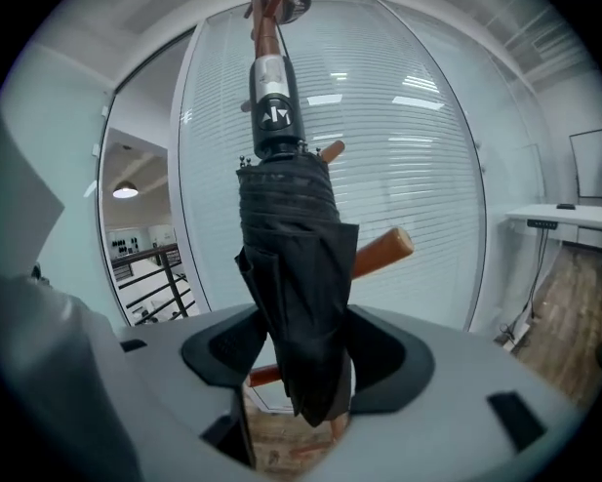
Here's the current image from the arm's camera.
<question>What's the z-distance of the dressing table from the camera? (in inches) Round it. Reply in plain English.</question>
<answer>I can't see the dressing table here.</answer>
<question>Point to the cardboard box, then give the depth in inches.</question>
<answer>I can't see the cardboard box here.</answer>
<question>umbrella visible?</question>
<answer>Yes</answer>
<question>Estimate depth: the small white logo. (in inches) Round it. Reply in plain English.</question>
<answer>It's 3 inches away.</answer>
